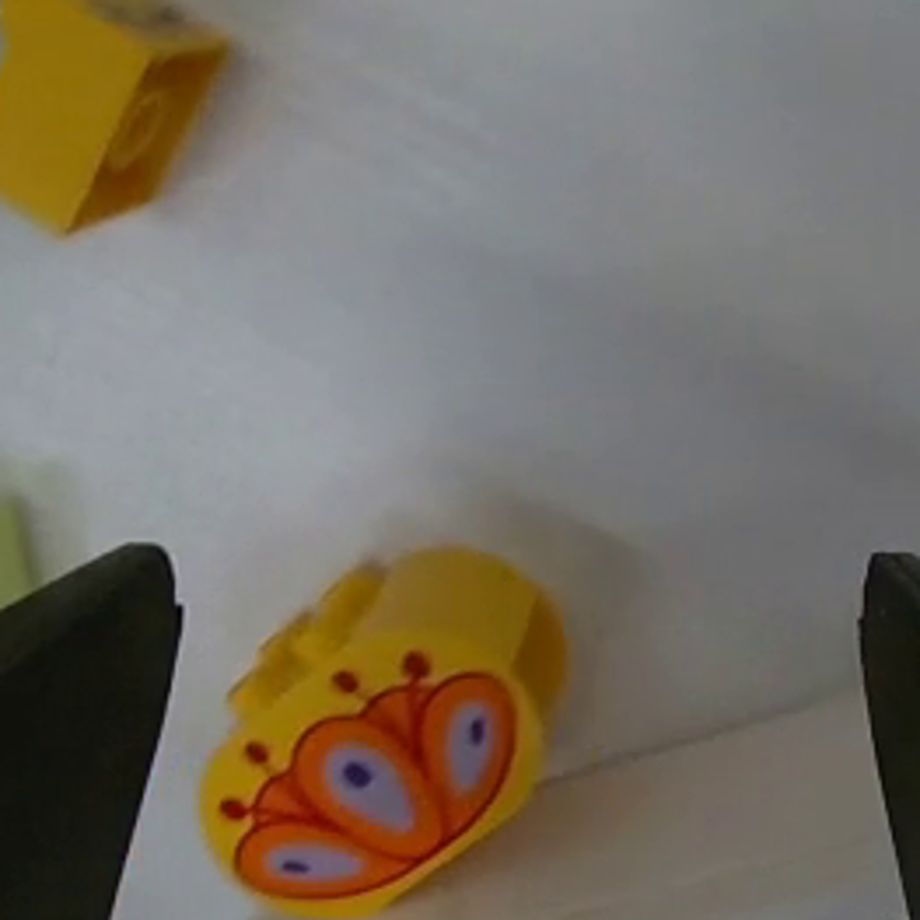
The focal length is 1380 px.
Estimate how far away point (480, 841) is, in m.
0.235
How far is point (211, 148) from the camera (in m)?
0.222
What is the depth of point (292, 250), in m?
0.225
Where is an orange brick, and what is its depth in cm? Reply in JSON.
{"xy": [89, 99], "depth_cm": 19.1}
